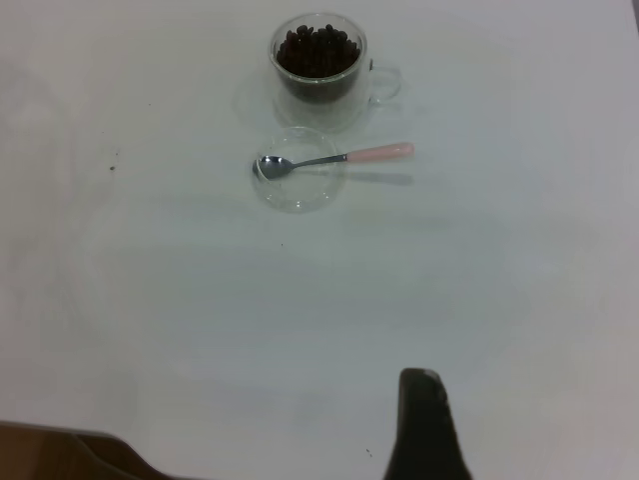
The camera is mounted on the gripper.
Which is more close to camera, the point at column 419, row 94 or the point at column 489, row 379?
point at column 489, row 379
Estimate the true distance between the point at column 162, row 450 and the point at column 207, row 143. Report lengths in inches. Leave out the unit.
11.1
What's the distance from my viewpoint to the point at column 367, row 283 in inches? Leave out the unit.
20.1
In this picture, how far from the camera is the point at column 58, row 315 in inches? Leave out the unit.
19.9
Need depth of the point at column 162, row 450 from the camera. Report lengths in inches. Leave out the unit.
17.8
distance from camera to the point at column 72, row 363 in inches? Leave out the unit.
19.1
